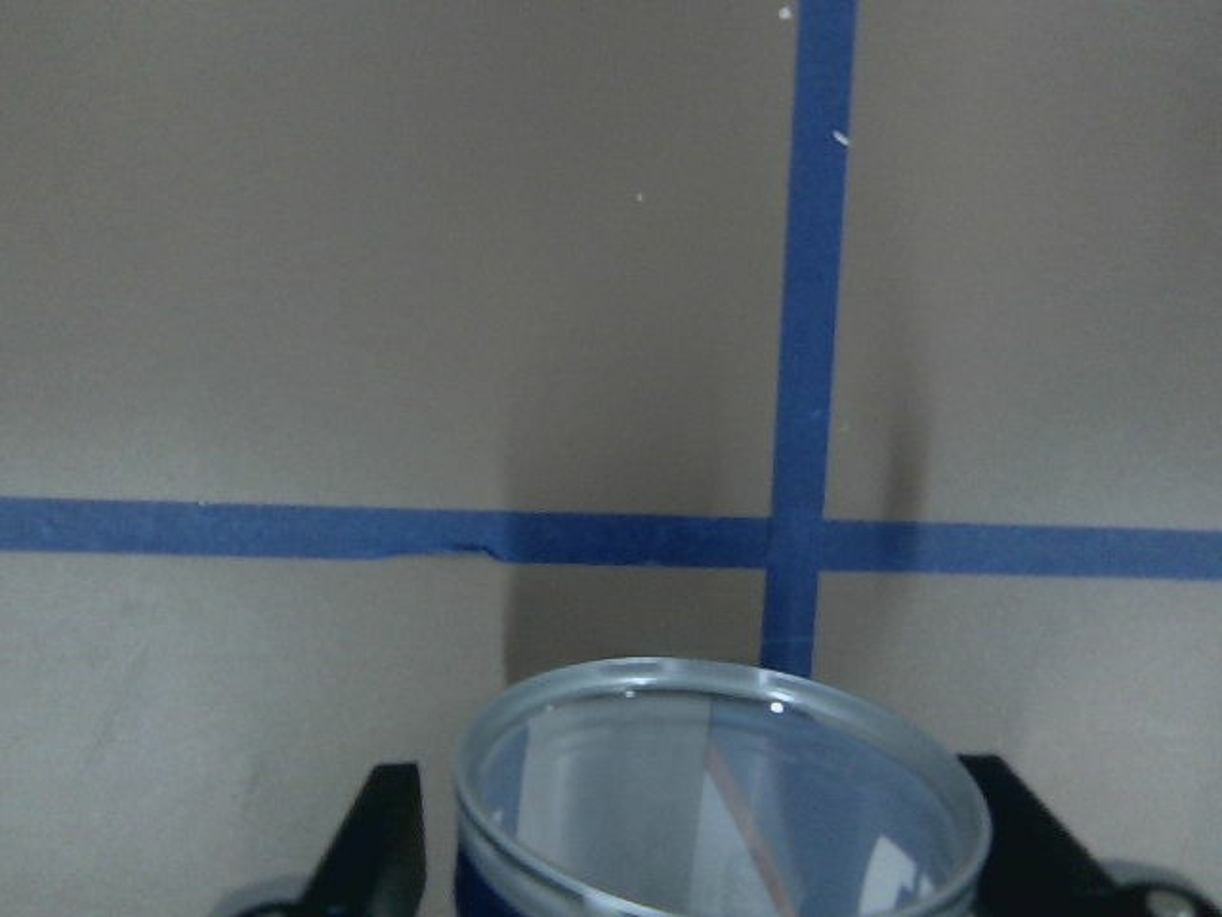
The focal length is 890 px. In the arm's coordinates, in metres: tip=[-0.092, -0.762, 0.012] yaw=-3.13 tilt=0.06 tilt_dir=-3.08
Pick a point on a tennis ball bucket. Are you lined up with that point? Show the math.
Tennis ball bucket: pixel (634, 788)
Where the gripper would land: (681, 781)
Offset right in the picture: about -0.008 m
Offset up in the picture: about 0.001 m
Picture right, in the arm's axes = (cos(yaw), sin(yaw)) = (cos(-3.13), sin(-3.13)) = (-1.000, -0.012)
Picture up, in the arm's axes = (-sin(yaw), cos(yaw)) = (0.012, -1.000)
Move = offset right * picture right + offset up * picture up = -0.008 * (-1.000, -0.012) + 0.001 * (0.012, -1.000) = (0.008, -0.001) m
Goal = tip + move = (-0.092, -0.762) + (0.008, -0.001) = (-0.084, -0.763) m
Distance to move = sqrt(0.008^2 + (-0.001)^2) = 0.008 m
Lined up (within 0.02 m)? 0.008 < 0.02, so yes
